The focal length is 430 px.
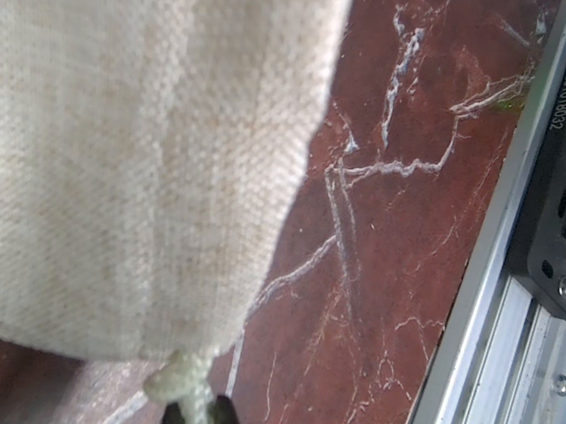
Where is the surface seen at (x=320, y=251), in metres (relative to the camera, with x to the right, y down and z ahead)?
(0.013, 0.014, 0.178)

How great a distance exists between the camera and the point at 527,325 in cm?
26.7

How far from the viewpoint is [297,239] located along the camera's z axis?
0.171 meters

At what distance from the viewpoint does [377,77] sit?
0.195 m

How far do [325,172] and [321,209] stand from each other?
0.014 m

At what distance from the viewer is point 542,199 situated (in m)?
0.253

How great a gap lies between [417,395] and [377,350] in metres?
0.034

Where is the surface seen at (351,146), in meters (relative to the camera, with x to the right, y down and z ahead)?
(0.027, -0.026, 0.187)

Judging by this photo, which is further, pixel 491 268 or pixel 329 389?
pixel 491 268

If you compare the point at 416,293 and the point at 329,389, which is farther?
the point at 416,293

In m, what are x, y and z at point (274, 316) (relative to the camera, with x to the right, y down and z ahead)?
(-0.005, 0.035, 0.166)

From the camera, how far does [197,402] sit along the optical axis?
0.087 m

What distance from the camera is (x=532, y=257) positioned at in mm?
248

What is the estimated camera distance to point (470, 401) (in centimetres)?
23.8

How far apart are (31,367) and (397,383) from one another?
0.501ft

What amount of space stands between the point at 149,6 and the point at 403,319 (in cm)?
18.4

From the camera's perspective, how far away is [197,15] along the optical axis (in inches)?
2.07

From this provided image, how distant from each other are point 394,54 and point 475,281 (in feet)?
0.369

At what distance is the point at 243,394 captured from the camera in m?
0.159

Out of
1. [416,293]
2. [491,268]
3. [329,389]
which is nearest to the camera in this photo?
[329,389]

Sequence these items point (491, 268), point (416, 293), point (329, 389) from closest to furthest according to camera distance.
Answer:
1. point (329, 389)
2. point (416, 293)
3. point (491, 268)

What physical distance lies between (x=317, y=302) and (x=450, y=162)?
9.9 cm

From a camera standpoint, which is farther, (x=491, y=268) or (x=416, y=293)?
(x=491, y=268)
